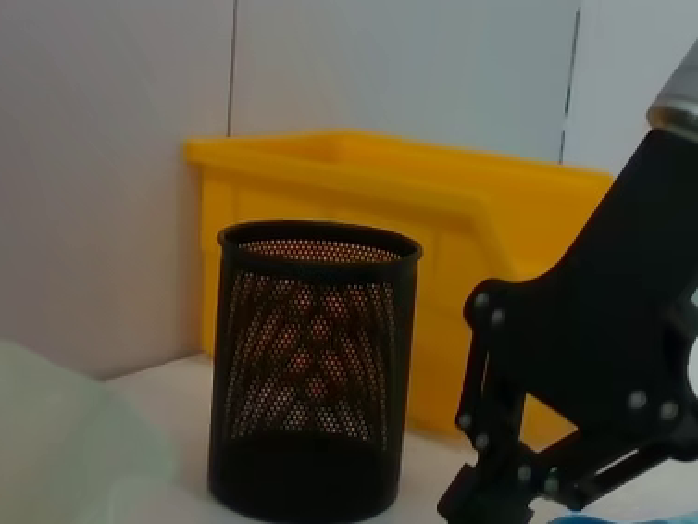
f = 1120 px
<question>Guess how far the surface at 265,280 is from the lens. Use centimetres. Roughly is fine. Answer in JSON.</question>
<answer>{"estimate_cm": 42}</answer>
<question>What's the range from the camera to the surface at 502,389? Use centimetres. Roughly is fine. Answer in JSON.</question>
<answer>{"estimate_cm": 34}</answer>
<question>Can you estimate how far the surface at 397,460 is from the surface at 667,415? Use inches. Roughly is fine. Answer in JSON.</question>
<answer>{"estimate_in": 7}</answer>
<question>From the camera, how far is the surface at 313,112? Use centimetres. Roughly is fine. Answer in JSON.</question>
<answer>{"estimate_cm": 68}</answer>
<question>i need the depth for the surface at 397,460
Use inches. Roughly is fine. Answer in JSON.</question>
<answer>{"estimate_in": 18}</answer>
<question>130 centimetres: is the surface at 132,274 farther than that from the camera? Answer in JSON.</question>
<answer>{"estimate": false}</answer>
